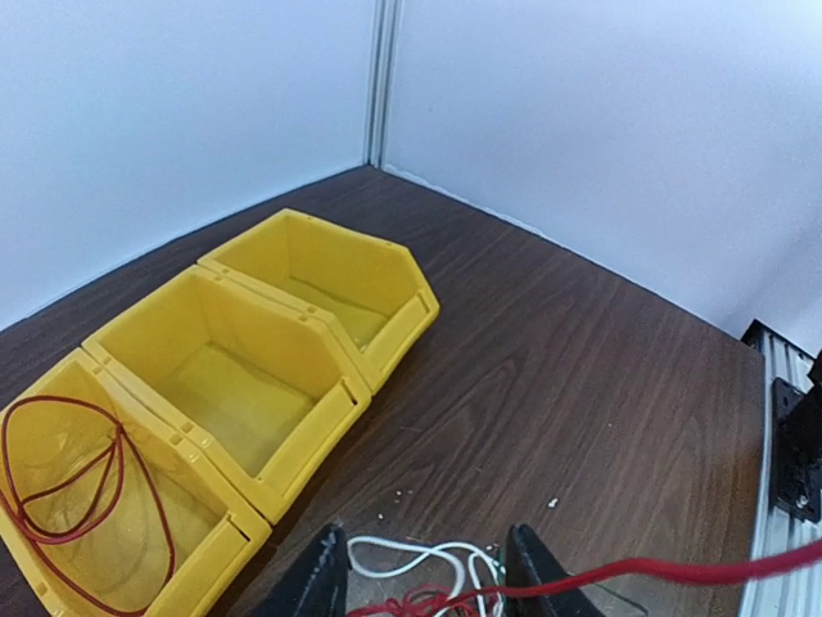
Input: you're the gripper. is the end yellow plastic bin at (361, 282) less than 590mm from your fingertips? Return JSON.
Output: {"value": true}
